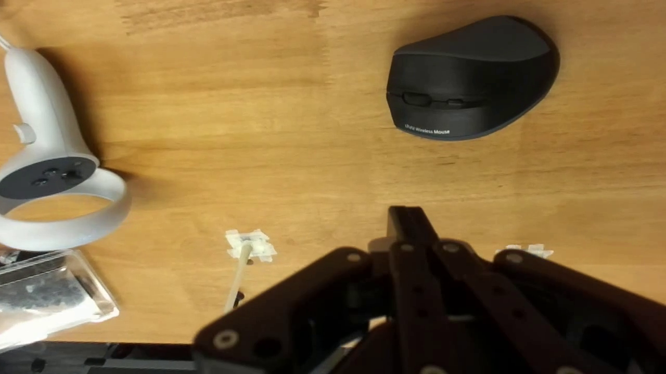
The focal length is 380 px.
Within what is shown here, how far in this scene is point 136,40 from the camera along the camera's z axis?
0.849 feet

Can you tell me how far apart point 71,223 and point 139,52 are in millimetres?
128

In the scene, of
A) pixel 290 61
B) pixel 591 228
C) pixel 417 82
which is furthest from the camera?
pixel 591 228

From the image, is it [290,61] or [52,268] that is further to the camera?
[52,268]

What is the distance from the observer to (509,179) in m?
0.297

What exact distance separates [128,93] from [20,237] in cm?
12.2

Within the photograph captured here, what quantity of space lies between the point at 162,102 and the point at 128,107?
30 mm

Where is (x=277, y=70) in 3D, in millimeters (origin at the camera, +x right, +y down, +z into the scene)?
(-38, -81, 262)

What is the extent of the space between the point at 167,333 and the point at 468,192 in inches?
16.27

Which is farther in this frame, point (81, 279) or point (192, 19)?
point (81, 279)

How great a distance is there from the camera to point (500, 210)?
1.036 feet

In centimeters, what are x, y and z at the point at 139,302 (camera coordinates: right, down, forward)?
(-23.0, 13.5, 45.4)

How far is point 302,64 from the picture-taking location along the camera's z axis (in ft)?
0.845

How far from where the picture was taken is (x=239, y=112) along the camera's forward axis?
0.284m

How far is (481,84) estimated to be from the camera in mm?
222

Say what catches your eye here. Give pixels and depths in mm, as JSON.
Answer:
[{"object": "rod-side button", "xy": [416, 117], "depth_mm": 242}]

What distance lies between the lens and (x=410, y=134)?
11.10 inches

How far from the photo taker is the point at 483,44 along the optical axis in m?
0.219
